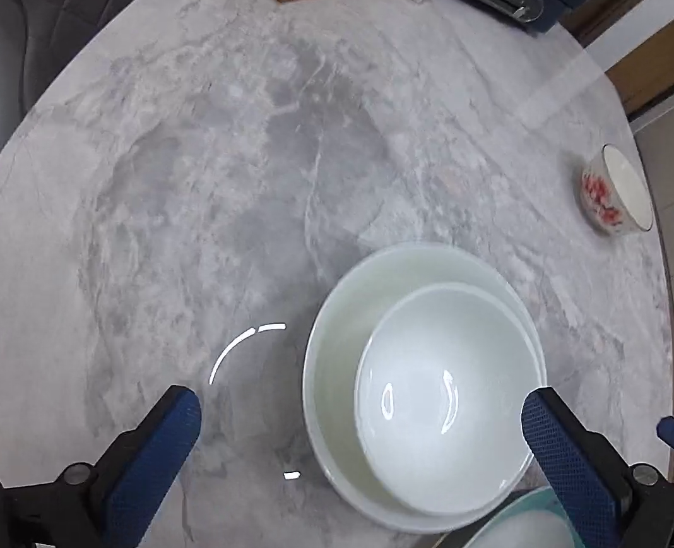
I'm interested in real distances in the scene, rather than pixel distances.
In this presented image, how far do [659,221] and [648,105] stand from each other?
1.09 metres

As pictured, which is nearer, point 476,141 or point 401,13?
point 476,141

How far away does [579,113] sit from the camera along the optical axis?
0.50 m

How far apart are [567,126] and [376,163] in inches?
14.18

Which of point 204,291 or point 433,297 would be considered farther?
point 204,291

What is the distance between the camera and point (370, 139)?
0.31 meters

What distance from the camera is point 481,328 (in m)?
0.20

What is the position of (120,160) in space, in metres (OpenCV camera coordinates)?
(-0.147, -0.077, 0.228)

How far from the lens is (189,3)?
0.955 feet

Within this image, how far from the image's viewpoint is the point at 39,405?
0.17 m

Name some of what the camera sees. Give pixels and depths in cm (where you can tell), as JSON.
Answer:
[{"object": "marble counter", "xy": [246, 159], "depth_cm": 26.1}, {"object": "small white bowl", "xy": [440, 399]}, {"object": "larger white bowl", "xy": [335, 354], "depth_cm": 17.7}]

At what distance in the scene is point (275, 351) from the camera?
8.97 inches

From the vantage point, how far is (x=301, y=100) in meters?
0.30

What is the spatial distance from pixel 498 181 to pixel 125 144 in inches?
12.89

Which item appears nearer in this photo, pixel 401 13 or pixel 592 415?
pixel 592 415

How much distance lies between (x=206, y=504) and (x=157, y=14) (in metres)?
0.39

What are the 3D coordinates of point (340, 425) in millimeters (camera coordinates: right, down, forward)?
(1, 68, 165)

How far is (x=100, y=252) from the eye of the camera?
20.7 centimetres
